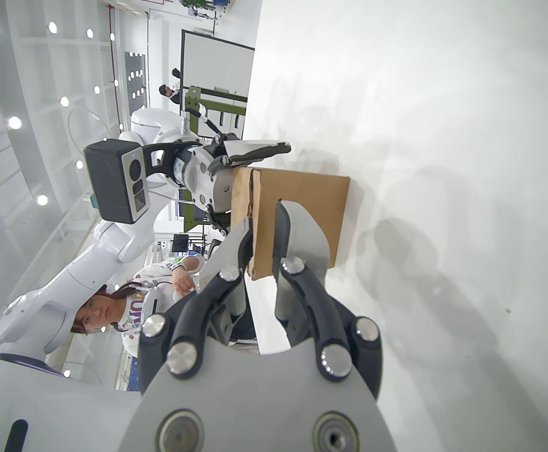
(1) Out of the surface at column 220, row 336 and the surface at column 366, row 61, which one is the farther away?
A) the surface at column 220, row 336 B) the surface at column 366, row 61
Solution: B)
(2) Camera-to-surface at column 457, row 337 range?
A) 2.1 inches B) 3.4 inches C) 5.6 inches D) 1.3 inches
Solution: B)
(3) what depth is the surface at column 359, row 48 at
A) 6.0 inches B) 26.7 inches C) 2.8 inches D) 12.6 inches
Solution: A)
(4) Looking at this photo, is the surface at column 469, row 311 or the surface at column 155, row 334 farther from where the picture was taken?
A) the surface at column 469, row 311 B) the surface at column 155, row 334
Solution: A)
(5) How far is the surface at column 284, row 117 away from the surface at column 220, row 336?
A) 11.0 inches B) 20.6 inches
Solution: A)
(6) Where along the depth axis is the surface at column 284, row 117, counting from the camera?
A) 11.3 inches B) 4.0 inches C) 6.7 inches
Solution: A)
